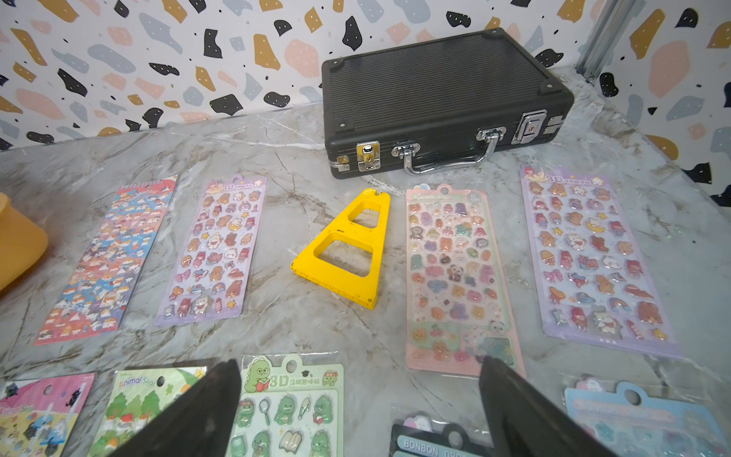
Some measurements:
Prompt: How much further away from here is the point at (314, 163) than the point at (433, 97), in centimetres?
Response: 5 cm

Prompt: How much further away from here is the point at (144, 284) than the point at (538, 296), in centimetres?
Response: 6 cm

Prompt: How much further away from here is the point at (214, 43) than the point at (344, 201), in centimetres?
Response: 8 cm

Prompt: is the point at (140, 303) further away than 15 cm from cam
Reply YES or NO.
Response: YES

